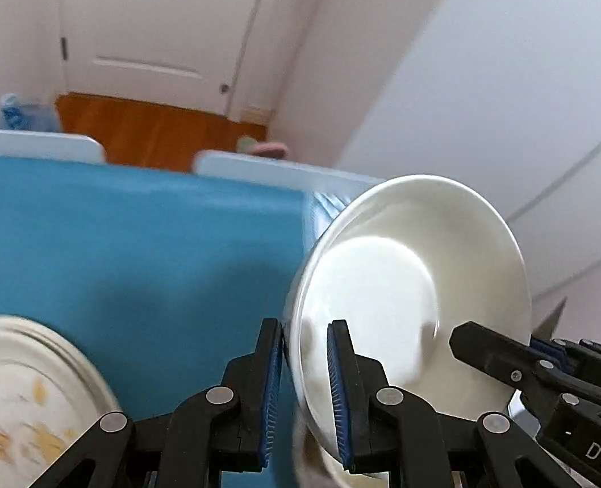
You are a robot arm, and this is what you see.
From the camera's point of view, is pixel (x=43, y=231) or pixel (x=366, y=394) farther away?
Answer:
pixel (x=43, y=231)
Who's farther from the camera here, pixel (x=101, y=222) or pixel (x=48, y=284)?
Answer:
pixel (x=101, y=222)
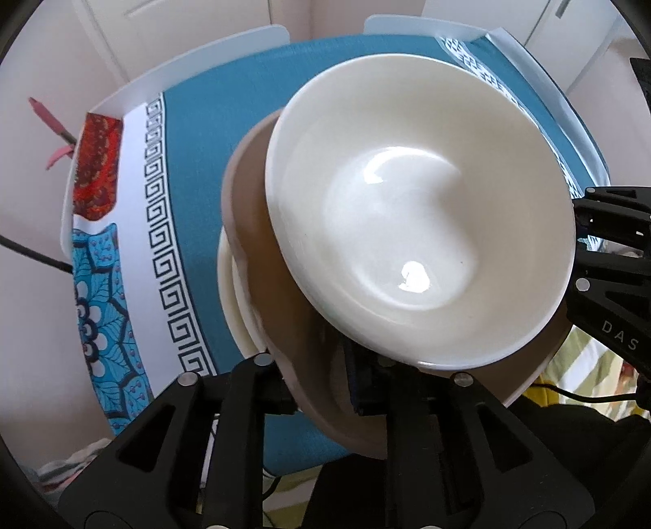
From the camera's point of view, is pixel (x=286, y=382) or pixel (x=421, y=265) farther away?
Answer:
pixel (x=421, y=265)
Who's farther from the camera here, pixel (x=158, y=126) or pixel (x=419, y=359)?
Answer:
pixel (x=158, y=126)
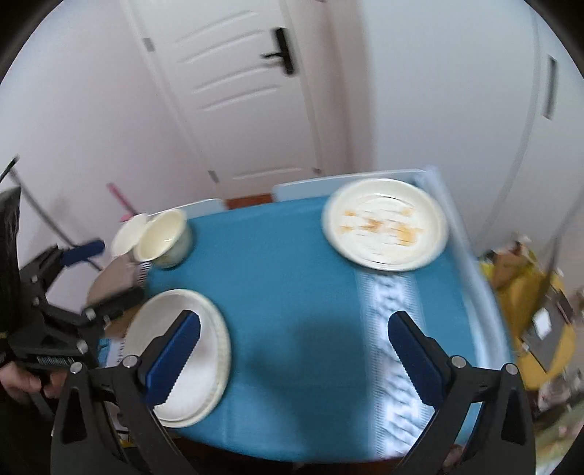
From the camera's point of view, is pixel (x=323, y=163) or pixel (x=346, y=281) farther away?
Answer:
pixel (x=323, y=163)
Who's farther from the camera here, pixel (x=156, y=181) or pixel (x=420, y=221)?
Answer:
pixel (x=156, y=181)
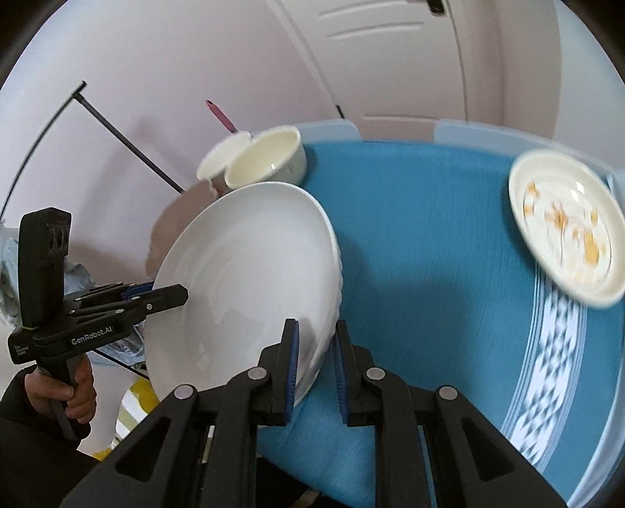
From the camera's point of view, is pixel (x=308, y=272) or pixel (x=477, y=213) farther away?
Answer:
pixel (x=477, y=213)
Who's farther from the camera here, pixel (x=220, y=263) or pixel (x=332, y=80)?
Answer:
pixel (x=332, y=80)
